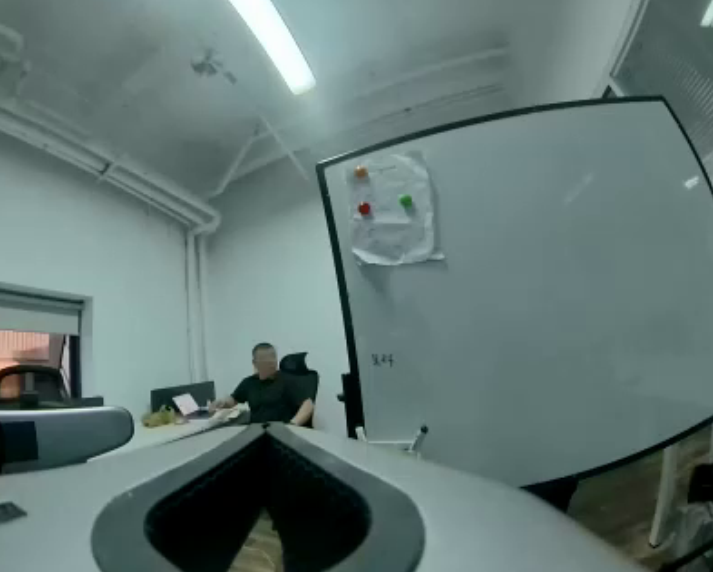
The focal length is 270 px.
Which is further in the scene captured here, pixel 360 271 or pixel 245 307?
pixel 245 307

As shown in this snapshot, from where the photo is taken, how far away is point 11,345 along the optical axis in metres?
0.93

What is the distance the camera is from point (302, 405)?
1.84m

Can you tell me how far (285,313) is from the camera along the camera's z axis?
265.9 centimetres

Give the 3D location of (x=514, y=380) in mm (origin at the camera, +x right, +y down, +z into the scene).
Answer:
(347, 193, 574)

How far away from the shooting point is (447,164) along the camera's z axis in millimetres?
676

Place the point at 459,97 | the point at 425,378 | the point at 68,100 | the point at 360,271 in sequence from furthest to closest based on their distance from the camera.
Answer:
the point at 459,97 > the point at 68,100 > the point at 360,271 > the point at 425,378

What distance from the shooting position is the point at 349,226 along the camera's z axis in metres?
0.69

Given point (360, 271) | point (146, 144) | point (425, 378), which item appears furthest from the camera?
point (146, 144)

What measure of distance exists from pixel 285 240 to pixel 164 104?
183.2cm

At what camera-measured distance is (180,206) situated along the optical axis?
7.890 feet

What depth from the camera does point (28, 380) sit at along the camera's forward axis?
52.2 cm

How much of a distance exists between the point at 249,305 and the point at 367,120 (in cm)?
227.7

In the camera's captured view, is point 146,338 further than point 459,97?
No

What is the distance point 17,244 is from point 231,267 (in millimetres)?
2083

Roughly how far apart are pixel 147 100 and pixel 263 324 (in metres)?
2.48

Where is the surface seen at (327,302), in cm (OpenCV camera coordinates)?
(-27.3, 15.7, 265.3)

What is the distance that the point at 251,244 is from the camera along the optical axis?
2.85 meters

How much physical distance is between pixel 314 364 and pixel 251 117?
258.1cm

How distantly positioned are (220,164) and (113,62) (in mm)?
1586

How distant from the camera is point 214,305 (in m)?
2.75

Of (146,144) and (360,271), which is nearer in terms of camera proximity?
(360,271)

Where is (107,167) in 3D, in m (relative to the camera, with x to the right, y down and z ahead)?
(-1.902, -1.018, 1.507)
